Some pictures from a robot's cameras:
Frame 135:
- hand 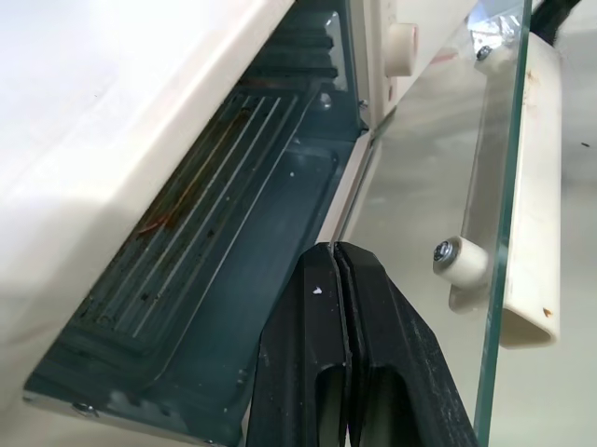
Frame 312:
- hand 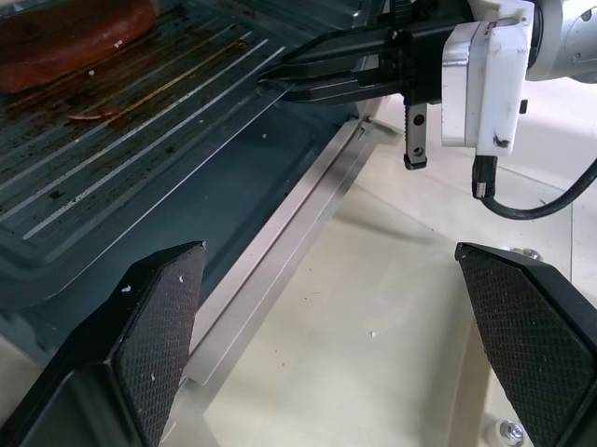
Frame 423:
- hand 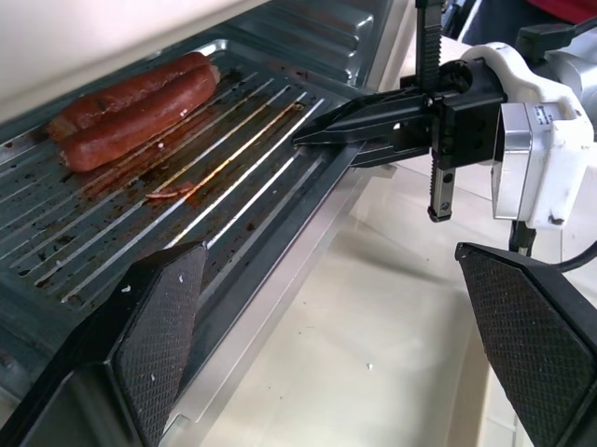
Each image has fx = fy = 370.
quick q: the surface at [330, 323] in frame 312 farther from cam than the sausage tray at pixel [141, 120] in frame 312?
Yep.

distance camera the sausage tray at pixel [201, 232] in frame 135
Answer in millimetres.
Roughly 226 mm.

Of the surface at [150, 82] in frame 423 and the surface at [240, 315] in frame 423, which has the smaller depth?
The surface at [240, 315] in frame 423.

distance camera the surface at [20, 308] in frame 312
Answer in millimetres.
Roughly 101 mm.

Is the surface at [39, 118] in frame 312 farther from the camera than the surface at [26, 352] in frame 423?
Yep.

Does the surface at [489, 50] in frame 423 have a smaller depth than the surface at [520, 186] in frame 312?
Yep.

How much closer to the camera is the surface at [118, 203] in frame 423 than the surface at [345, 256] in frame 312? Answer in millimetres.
76 mm.

